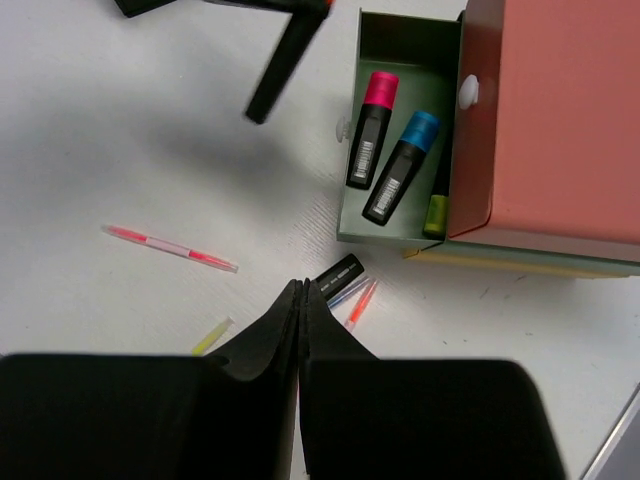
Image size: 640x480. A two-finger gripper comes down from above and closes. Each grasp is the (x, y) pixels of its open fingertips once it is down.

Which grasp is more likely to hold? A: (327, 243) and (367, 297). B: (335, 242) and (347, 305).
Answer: A

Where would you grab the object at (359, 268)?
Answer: [[328, 255], [354, 293]]

